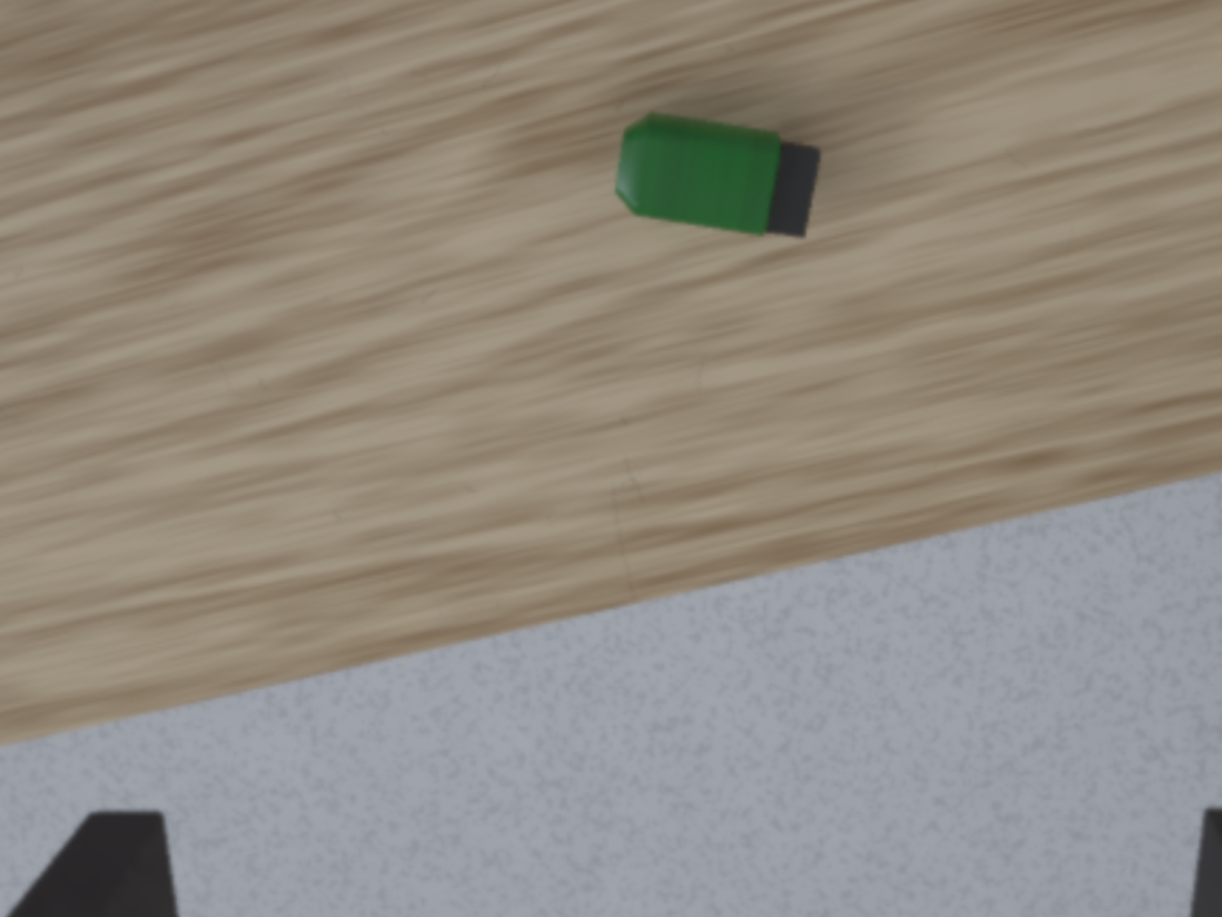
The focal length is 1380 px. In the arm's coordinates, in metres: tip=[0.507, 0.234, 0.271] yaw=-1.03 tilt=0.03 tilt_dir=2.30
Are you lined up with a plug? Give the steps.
Plug: at (716, 175)
Spot straight below the gripper: (709, 197)
Error right in the image ≈ 0.001 m
Error up in the image ≈ 0.006 m
Image right, in the arm's axes = (cos(yaw), sin(yaw)) = (cos(-1.03), sin(-1.03)) = (0.515, -0.857)
Image up, in the arm's axes = (-sin(yaw), cos(yaw)) = (0.857, 0.515)
Move = error right × image right + error up × image up = 0.001 × (0.515, -0.857) + 0.006 × (0.857, 0.515) = (0.006, 0.002) m
New position = tip + move = (0.507, 0.234) + (0.006, 0.002) = (0.513, 0.236) m
Distance to move = √(0.006² + 0.002²) = 0.006 m
Lined up (within 0.02 m)? 0.006 < 0.02, so yes
